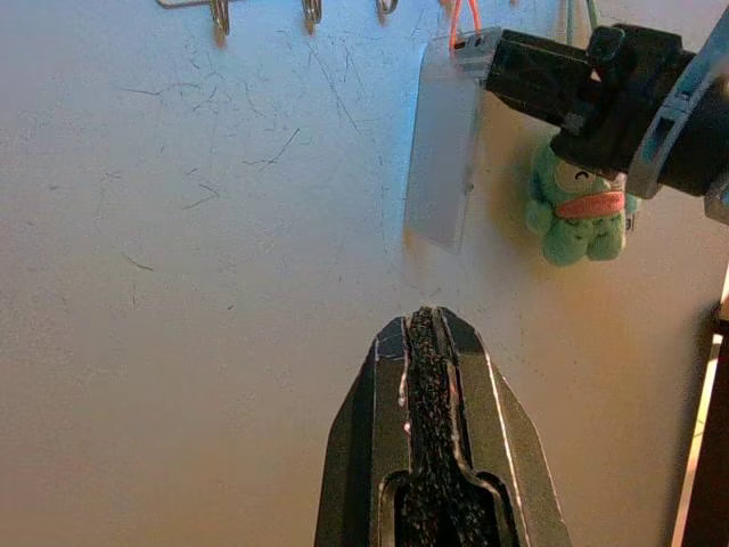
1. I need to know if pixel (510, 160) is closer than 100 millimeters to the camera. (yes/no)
no
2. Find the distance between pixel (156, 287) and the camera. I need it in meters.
Somewhere near 0.209 meters.
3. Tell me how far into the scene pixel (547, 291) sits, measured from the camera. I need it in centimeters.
It's roughly 31.5 centimeters from the lens.
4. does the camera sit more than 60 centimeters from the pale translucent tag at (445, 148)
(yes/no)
no
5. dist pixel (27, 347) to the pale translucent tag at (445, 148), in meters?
Approximately 0.212 meters.
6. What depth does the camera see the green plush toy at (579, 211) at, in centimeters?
Somewhere near 26.1 centimeters.
